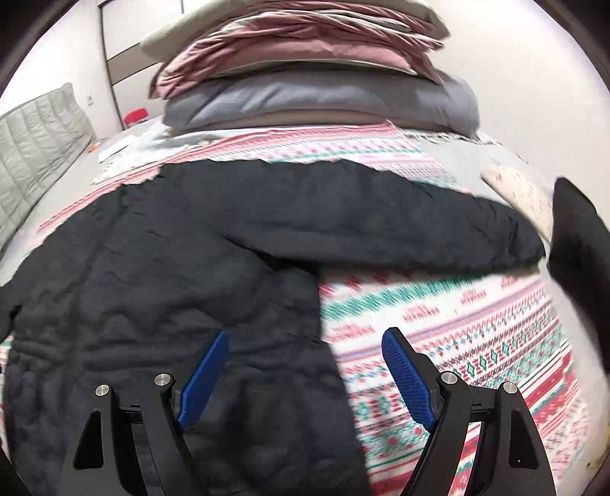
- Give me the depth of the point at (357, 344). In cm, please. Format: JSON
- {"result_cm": 19.1}
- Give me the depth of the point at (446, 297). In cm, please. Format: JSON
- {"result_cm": 21.1}
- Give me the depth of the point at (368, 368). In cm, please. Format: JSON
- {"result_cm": 17.7}
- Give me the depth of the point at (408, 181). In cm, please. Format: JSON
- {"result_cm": 32.3}
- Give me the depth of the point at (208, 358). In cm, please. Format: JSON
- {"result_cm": 8.9}
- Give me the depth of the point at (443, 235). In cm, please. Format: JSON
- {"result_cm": 25.6}
